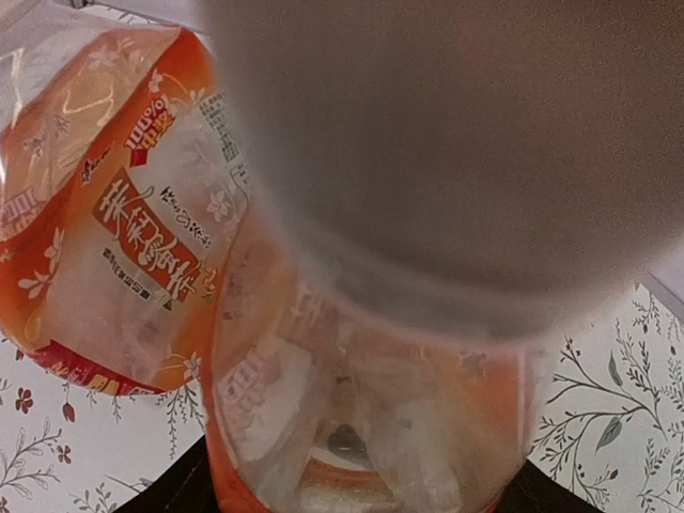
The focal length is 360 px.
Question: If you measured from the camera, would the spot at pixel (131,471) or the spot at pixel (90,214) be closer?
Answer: The spot at pixel (90,214)

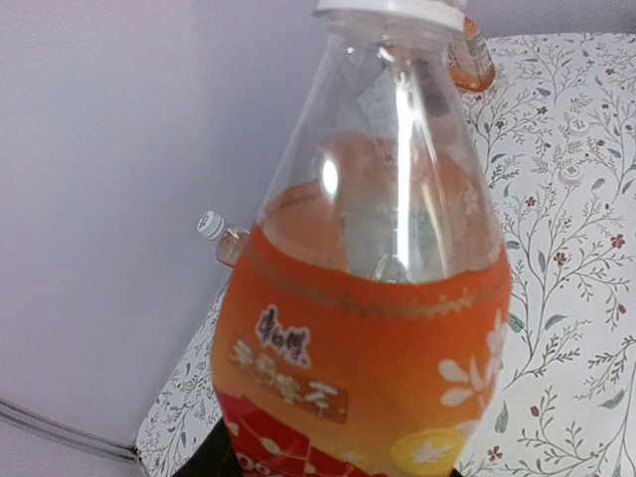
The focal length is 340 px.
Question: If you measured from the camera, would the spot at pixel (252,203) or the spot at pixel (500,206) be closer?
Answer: The spot at pixel (500,206)

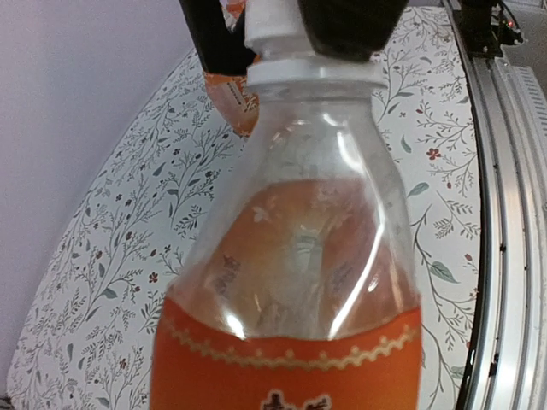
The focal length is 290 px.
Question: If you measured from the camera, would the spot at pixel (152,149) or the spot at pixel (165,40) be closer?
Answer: The spot at pixel (152,149)

